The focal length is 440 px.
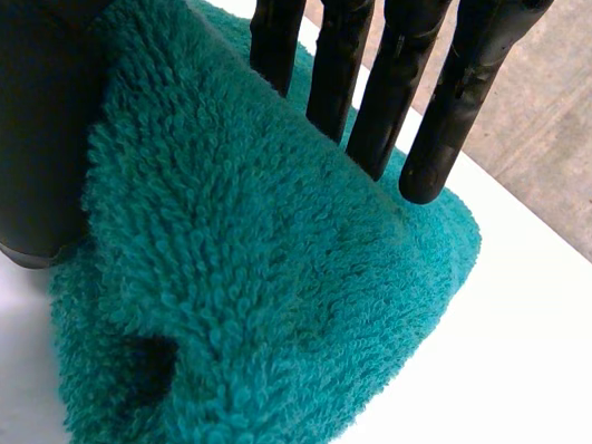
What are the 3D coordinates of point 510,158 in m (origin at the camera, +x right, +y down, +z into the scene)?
(0.299, -0.088, 0.629)

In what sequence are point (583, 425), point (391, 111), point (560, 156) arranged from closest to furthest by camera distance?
1. point (391, 111)
2. point (583, 425)
3. point (560, 156)

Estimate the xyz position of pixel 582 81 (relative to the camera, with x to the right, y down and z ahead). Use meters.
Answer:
(0.363, -0.178, 0.573)

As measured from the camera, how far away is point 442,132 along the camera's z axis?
0.408 feet

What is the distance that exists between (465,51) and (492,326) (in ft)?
0.553

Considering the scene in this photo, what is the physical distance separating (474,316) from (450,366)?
57mm

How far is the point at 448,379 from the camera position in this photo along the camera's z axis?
174 millimetres

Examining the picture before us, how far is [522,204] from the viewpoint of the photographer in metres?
0.604

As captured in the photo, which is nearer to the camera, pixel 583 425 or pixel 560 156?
pixel 583 425

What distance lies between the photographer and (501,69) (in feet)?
2.070

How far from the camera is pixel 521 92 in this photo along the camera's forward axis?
2.025ft

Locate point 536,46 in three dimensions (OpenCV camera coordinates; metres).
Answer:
(0.323, -0.236, 0.603)

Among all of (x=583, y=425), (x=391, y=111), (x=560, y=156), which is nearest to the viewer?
(x=391, y=111)

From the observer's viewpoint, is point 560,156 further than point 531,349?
Yes

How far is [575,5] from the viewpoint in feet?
1.888

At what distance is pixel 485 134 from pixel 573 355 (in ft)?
1.452

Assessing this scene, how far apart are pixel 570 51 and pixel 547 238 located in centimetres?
25.3

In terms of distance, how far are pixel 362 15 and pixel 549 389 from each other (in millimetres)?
195

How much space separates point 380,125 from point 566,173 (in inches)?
22.04

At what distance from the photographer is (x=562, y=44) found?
58.5 cm

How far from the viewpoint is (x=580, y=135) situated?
22.72 inches

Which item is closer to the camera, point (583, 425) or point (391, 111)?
point (391, 111)

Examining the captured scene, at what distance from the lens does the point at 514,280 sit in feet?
1.035
